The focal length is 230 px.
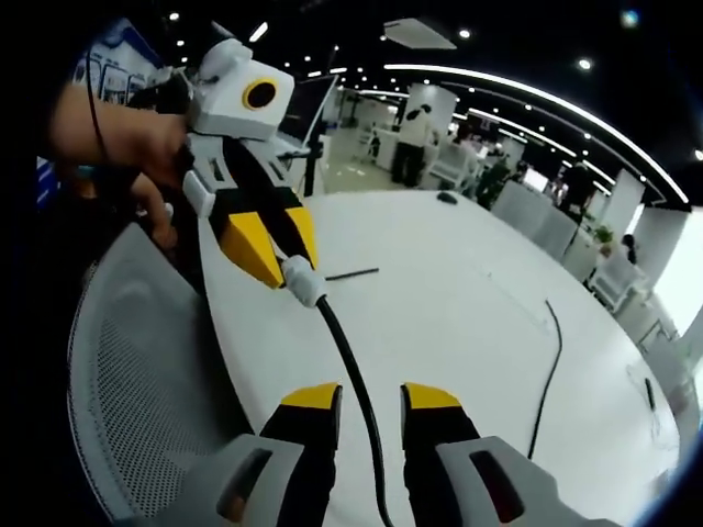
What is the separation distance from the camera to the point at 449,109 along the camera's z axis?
169.23 inches

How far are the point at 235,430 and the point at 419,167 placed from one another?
3.701 metres

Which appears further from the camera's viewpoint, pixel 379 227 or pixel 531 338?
pixel 379 227

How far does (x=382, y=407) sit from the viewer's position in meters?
0.249

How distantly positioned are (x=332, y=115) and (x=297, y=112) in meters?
5.066

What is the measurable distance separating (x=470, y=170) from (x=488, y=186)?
18.16 inches

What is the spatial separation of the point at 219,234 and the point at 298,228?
51mm

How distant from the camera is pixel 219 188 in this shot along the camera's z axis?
0.112m

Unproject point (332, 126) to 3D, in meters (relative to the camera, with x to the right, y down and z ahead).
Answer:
(-0.688, -3.403, 4.594)

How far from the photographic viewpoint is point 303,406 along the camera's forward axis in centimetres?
8.0

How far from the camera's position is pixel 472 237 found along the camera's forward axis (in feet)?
2.306

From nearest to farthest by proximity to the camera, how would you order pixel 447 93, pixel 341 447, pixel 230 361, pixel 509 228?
pixel 341 447 < pixel 230 361 < pixel 509 228 < pixel 447 93

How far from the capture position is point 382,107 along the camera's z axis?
4472mm

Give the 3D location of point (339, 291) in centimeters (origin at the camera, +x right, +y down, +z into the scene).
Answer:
(-3.7, 3.1, 39.1)

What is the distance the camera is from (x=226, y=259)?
1.279 ft

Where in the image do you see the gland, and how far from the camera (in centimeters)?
(299, 279), 12.4 centimeters

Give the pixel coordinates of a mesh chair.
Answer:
(121, 373)

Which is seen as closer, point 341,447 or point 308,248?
point 308,248

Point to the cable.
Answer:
[346,351]

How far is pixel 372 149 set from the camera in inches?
160.89
